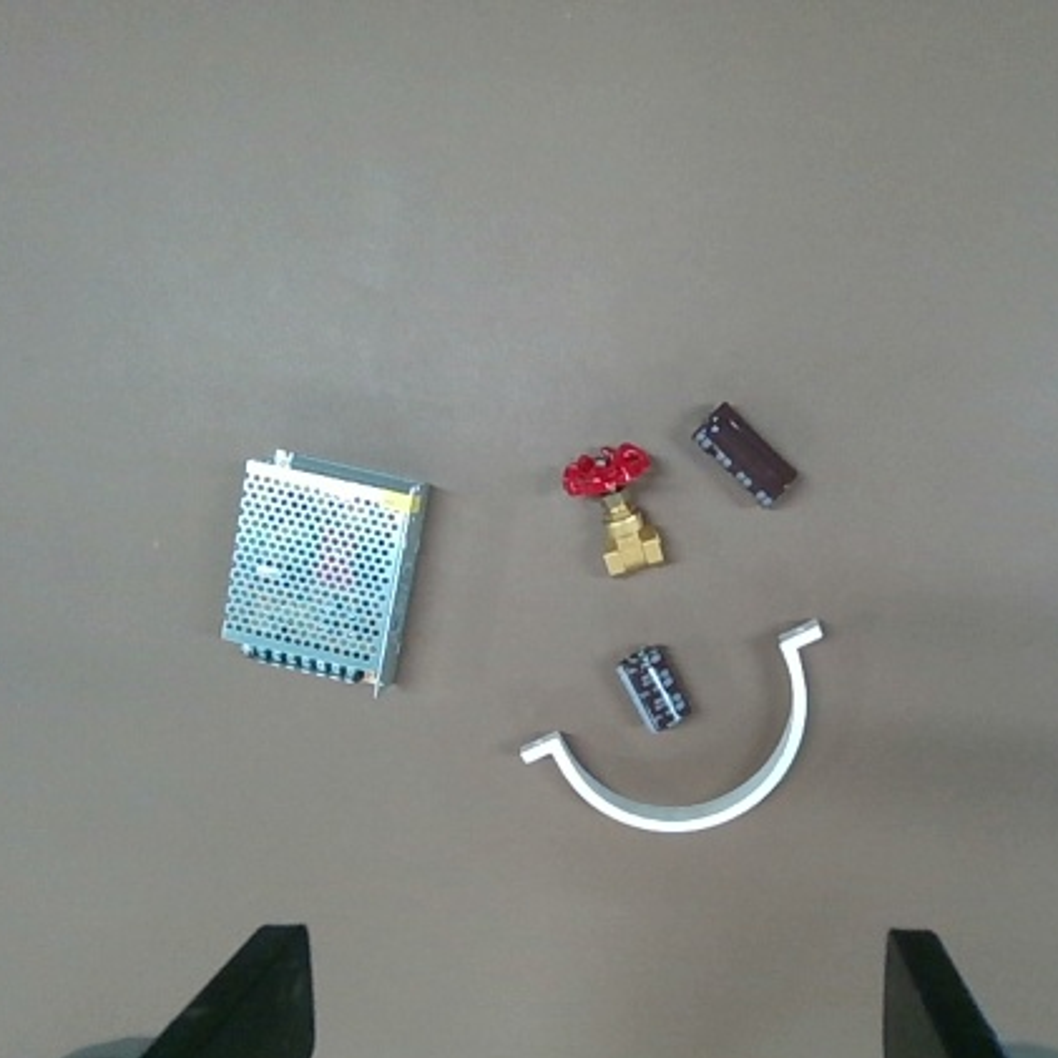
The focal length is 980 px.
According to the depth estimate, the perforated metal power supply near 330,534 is 571 millimetres from the camera.
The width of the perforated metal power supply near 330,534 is 104 millimetres.
